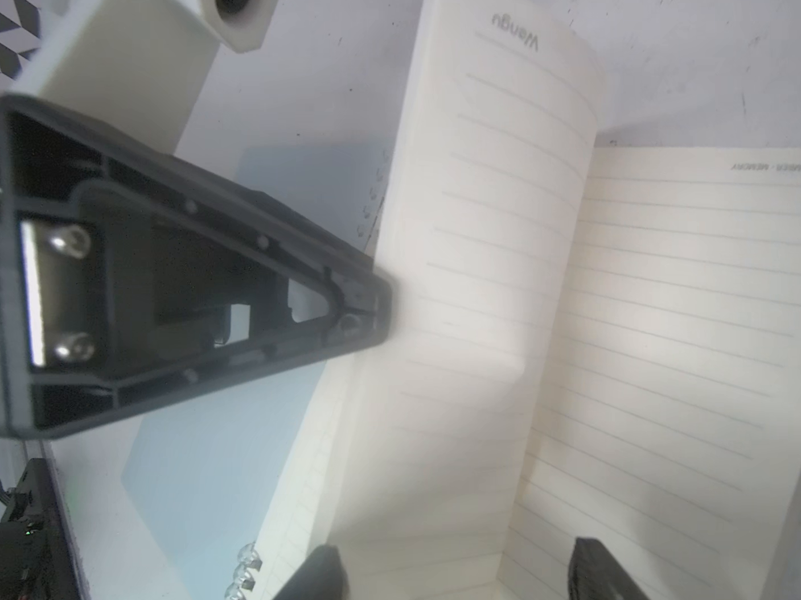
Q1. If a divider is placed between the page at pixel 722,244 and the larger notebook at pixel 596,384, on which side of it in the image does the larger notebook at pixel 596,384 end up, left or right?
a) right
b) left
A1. b)

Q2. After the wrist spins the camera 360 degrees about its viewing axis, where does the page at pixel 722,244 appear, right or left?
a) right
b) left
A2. a)

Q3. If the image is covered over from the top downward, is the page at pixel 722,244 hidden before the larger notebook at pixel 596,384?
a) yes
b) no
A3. a)

